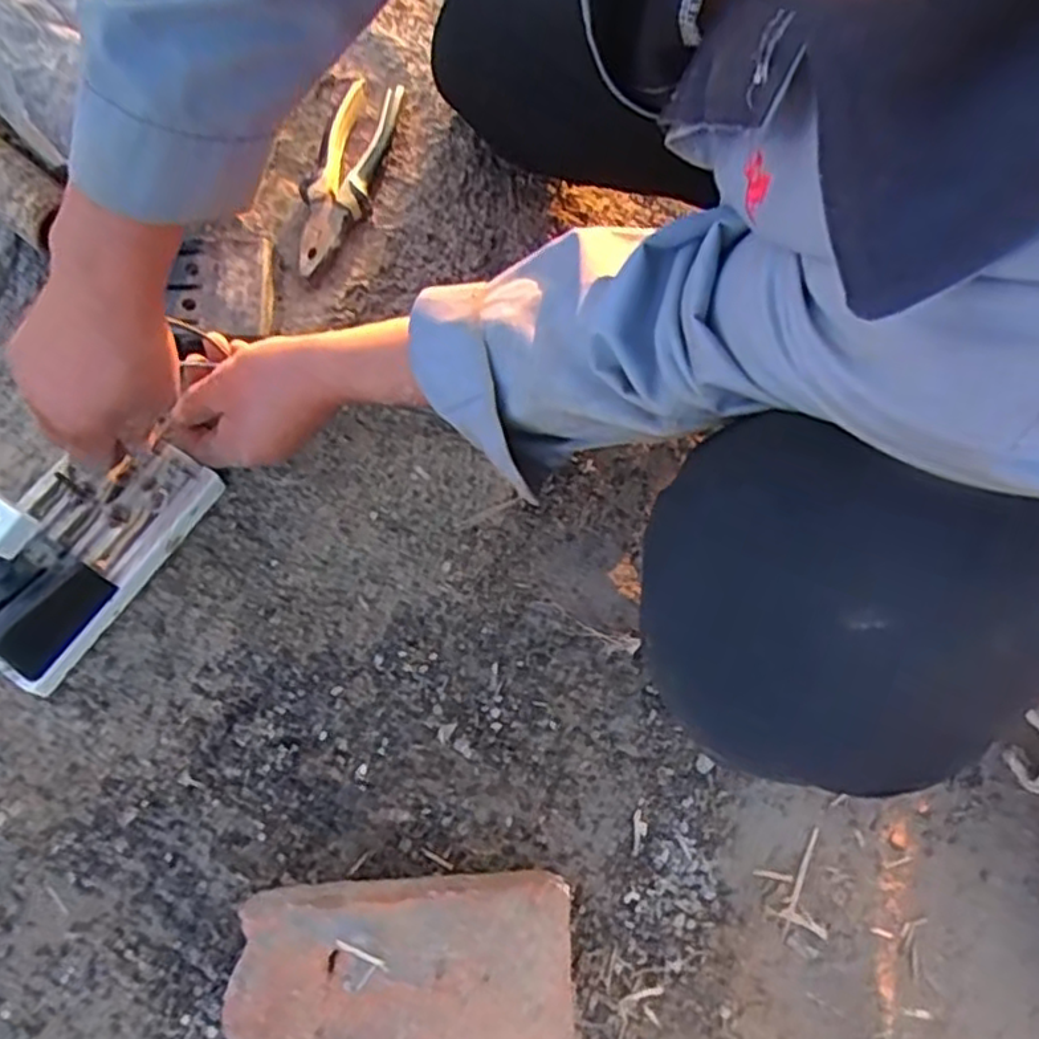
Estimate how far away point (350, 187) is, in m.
0.62
